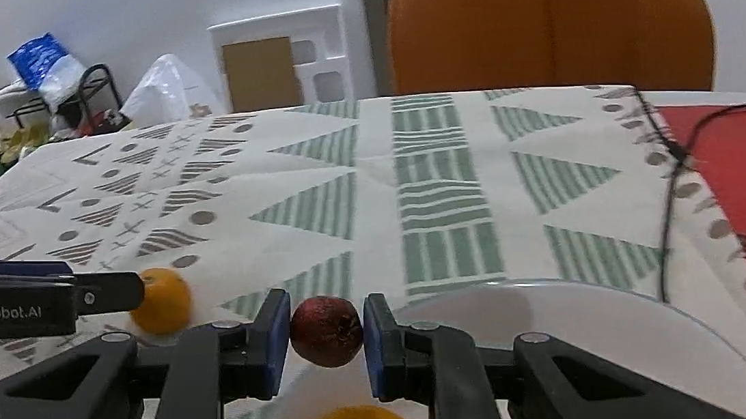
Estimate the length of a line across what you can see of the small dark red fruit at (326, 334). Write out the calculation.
True span ≈ 1.8 cm
Endpoints: (326, 296), (326, 367)
Apparent span = 367 - 296 = 71 px
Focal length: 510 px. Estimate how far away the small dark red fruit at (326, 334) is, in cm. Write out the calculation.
Depth = focal length * true span / apparent span = 510 * 1.8 / 71 = 12.9 cm
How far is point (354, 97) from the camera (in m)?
1.738
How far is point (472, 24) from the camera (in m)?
0.622
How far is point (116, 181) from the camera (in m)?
0.436
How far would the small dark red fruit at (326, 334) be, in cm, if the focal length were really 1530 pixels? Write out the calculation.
Depth = focal length * true span / apparent span = 1530 * 1.8 / 71 = 38.8 cm
